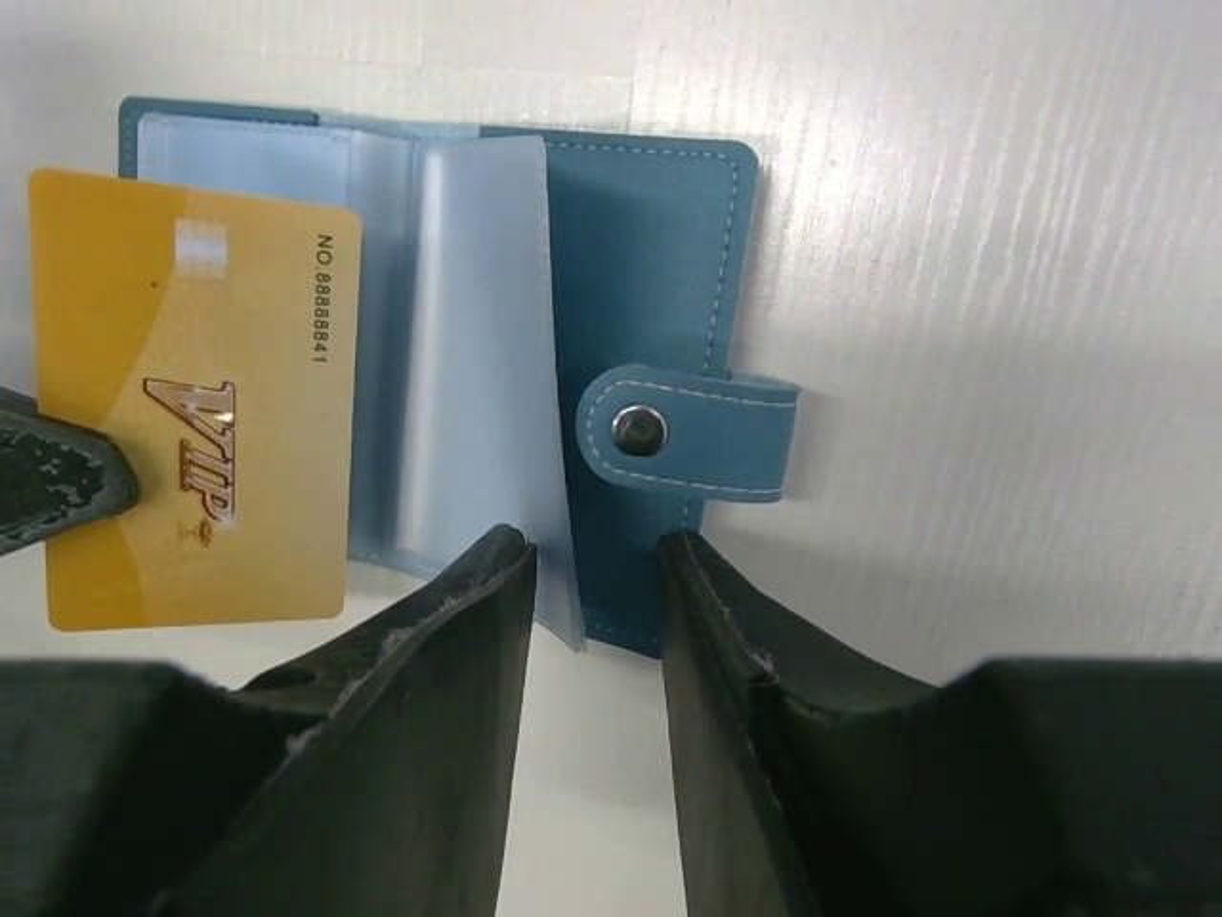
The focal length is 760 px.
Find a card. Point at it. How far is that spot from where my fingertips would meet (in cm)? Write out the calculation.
Where the fingertips would meet: at (596, 549), depth ≈ 14.9 cm
Card: at (197, 310), depth ≈ 12.8 cm
Forward = object depth − fingertip depth = 12.8 − 14.9 = -2.1 cm
Right of the fingertips ≈ -6.8 cm
Down from the fingertips ≈ -4.4 cm
Total distance = √(forward² + right² + down²) = √((-2.1)² + (-6.8)² + (-4.4)²) = 8.4 cm
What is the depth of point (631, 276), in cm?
15.1
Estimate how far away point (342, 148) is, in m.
0.157
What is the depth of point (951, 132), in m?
0.138
